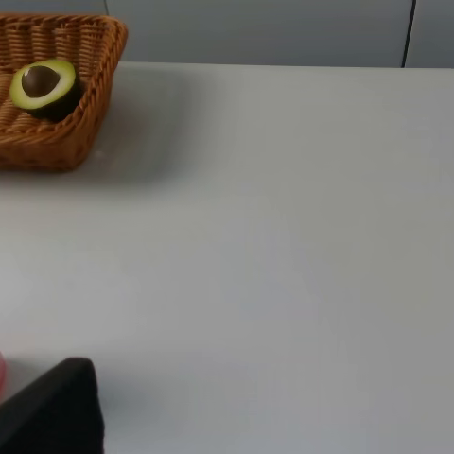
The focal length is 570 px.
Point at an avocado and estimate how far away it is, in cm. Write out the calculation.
Position in the image: (43, 85)
Endpoints: (45, 61), (45, 118)
Apparent span = 118 - 61 = 57 px
Physical span ~ 5.7 cm
Depth = focal length * physical span / apparent span = 570 * 5.7 / 57 = 57.0 cm
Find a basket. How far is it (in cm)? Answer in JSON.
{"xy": [83, 105], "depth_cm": 49.5}
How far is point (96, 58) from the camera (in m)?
0.61
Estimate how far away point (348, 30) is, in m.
0.71
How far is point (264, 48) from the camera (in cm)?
73.1
